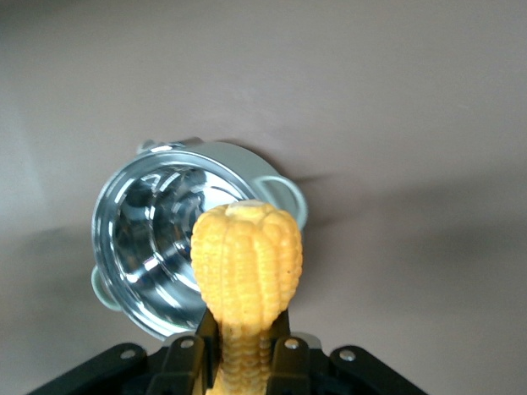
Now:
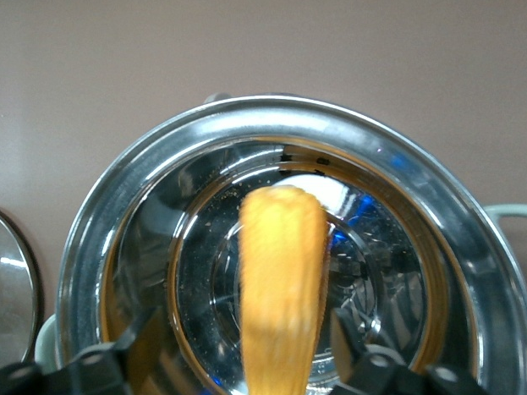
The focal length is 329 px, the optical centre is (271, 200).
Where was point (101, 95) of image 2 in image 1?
[80, 137]
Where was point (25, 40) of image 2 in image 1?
[18, 109]
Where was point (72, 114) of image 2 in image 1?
[65, 153]
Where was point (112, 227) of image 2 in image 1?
[111, 220]
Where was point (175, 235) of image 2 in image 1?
[146, 218]
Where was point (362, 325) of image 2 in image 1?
hidden
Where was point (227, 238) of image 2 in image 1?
[175, 212]
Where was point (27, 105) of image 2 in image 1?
[34, 152]
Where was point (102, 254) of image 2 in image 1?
[111, 233]
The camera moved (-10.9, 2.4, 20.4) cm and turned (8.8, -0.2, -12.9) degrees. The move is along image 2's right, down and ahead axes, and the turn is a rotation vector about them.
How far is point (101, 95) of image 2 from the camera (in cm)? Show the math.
Match in image 1: (80, 137)
Lens distortion: small
Corrected for the turn = (80, 137) rotated by (-8.8, 0.2, 12.9) degrees = (99, 148)
Shift in y = 148 - 95 = 53 px
Pixels from centre = 148 - 200 = -52 px
Depth = (focal length * move down - pixels from centre * move ahead) / shift = (329 * 2.4 - (-52) * 20.4) / 53 = (789.6 - (-1060.8)) / 53 = 1850.4 / 53 = 34.9 cm
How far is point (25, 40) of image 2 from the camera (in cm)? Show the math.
Match in image 1: (18, 109)
Lens distortion: small
Corrected for the turn = (18, 109) rotated by (-8.8, 0.2, 12.9) degrees = (50, 110)
Shift in y = 110 - 40 = 70 px
Pixels from centre = 110 - 200 = -90 px
Depth = (focal length * move down - pixels from centre * move ahead) / shift = (329 * 2.4 - (-90) * 20.4) / 70 = (789.6 - (-1836)) / 70 = 2625.6 / 70 = 37.5 cm
